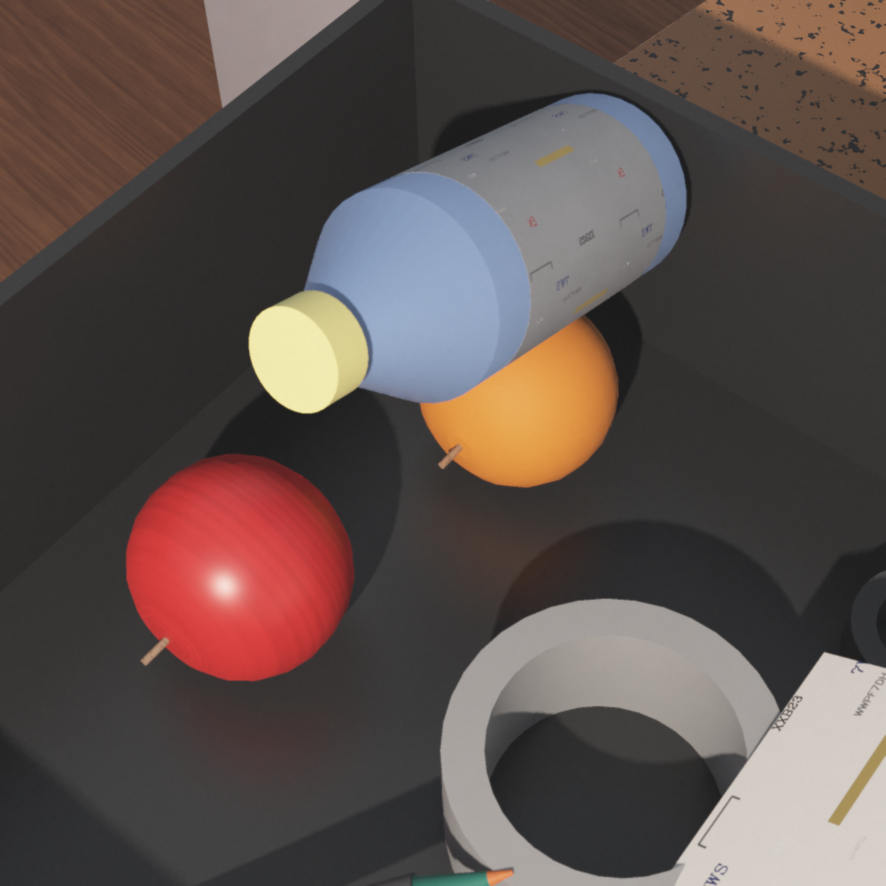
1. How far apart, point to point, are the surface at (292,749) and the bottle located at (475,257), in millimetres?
Around 180mm.
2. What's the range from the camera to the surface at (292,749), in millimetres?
Around 507mm.
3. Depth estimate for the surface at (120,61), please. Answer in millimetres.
Around 2075mm.
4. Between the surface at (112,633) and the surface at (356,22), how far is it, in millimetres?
Around 226mm.
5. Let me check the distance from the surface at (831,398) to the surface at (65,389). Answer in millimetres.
Around 265mm.
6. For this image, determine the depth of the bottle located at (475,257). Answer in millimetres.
Around 426mm.
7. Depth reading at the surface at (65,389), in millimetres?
Around 513mm.
